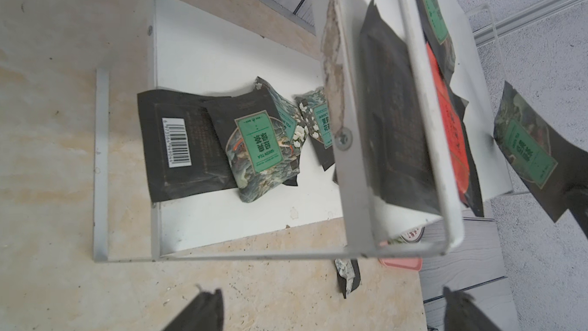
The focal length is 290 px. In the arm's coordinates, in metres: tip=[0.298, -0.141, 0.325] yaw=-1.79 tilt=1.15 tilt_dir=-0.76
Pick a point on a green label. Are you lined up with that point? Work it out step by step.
Green label: pixel (256, 128)
Spot straight below the gripper: (81, 287)
Gap right in the image ≈ 0.059 m
Gap up in the image ≈ 0.124 m
Image right, in the arm's axes = (cos(yaw), sin(yaw)) = (cos(-1.79), sin(-1.79)) = (-0.217, -0.976)
Image up, in the arm's axes = (-sin(yaw), cos(yaw)) = (0.976, -0.217)
Move = gap right × image right + gap up × image up = 0.059 × (-0.217, -0.976) + 0.124 × (0.976, -0.217) = (0.108, -0.084) m
New position = tip + move = (0.298, -0.141) + (0.108, -0.084) = (0.406, -0.225) m
Distance to move = √(0.108² + (-0.084)²) = 0.137 m
Lined up (within 0.02 m)? 0.137 ≥ 0.02, so no
